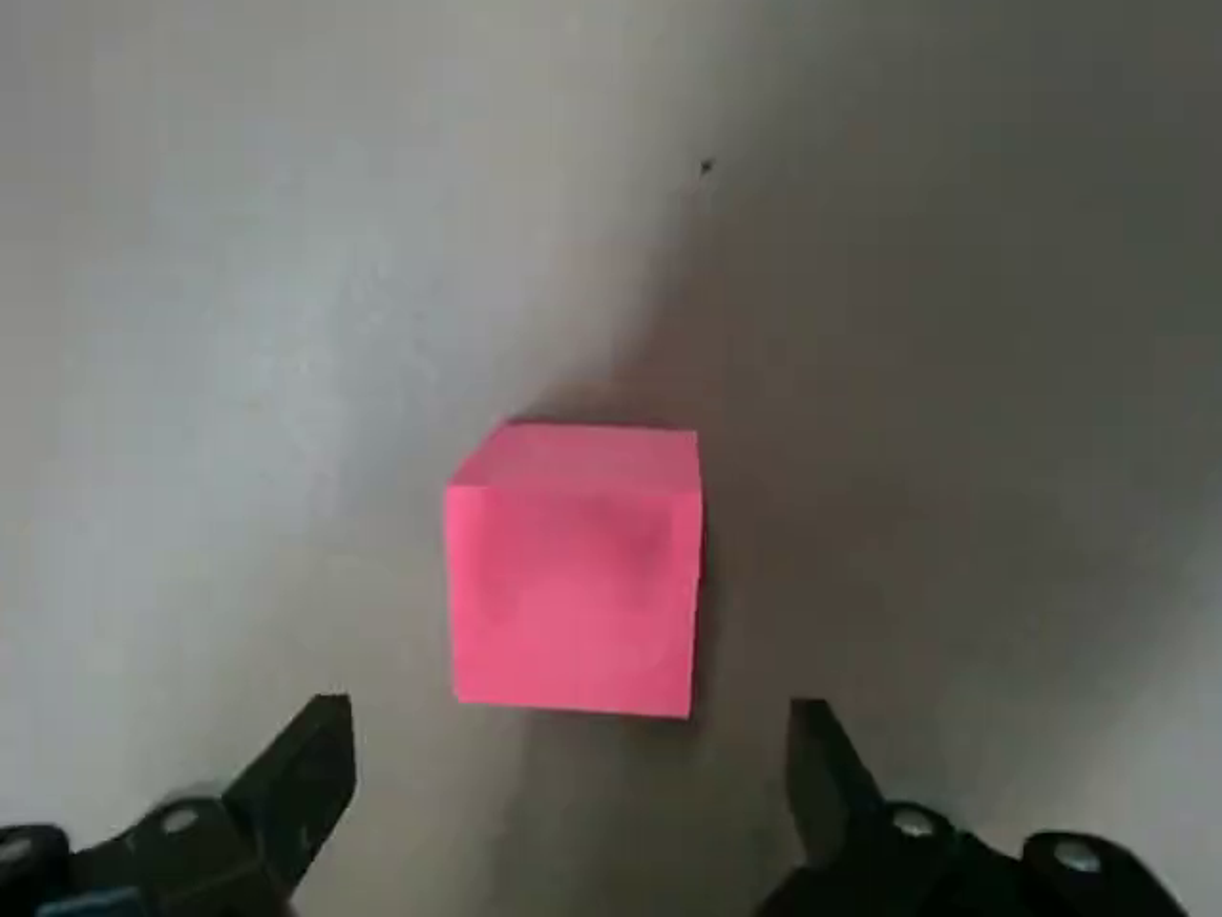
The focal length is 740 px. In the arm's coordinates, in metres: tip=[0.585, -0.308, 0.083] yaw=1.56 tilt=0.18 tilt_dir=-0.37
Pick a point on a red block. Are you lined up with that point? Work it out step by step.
Red block: at (575, 568)
Where the gripper would land: (587, 652)
Error right in the picture ≈ -0.002 m
Error up in the picture ≈ 0.022 m
Picture right, in the arm's axes = (cos(yaw), sin(yaw)) = (cos(1.56), sin(1.56)) = (0.011, 1.000)
Picture up, in the arm's axes = (-sin(yaw), cos(yaw)) = (-1.000, 0.011)
Move = error right * picture right + error up * picture up = -0.002 * (0.011, 1.000) + 0.022 * (-1.000, 0.011) = (-0.022, -0.002) m
New position = tip + move = (0.585, -0.308) + (-0.022, -0.002) = (0.563, -0.310) m
Distance to move = sqrt((-0.022)^2 + (-0.002)^2) = 0.022 m
Lined up (within 0.02 m)? 0.022 >= 0.02, so no
